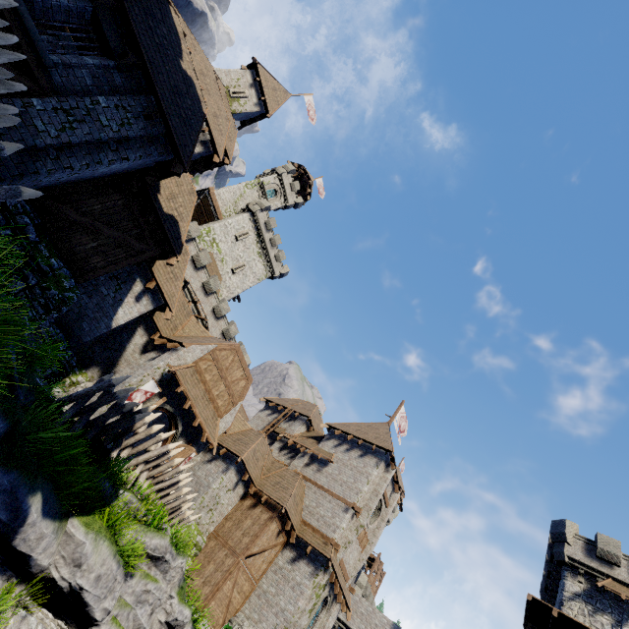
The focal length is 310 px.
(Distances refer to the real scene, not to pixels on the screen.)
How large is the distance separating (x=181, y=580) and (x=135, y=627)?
1633 mm

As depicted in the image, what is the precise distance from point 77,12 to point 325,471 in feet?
93.3

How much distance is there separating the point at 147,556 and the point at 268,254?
41.2m

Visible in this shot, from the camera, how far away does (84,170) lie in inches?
342

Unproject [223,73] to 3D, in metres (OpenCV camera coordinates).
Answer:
(-6.92, -18.36, 23.94)

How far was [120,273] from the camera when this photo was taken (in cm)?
1473

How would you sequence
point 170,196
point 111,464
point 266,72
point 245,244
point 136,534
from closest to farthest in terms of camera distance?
point 136,534
point 111,464
point 170,196
point 266,72
point 245,244

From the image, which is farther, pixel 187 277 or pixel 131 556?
pixel 187 277

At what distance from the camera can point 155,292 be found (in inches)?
632

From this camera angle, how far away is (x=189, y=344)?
17.8 m

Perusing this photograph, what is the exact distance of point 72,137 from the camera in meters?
8.00

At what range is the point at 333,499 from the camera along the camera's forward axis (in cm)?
2386

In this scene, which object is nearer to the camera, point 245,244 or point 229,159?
point 229,159

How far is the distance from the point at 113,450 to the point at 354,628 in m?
33.0

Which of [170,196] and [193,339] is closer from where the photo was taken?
[170,196]

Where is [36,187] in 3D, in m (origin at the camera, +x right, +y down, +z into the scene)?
(-8.48, -3.89, 9.60)

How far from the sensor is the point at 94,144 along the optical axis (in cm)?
853

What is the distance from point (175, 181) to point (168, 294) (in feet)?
18.2

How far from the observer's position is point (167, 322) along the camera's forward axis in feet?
64.8

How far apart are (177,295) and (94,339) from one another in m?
4.85

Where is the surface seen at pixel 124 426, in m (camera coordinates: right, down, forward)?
(-5.75, 3.38, 9.52)

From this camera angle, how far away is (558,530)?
84.3 ft

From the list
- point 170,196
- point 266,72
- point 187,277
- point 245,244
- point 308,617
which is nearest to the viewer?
point 170,196
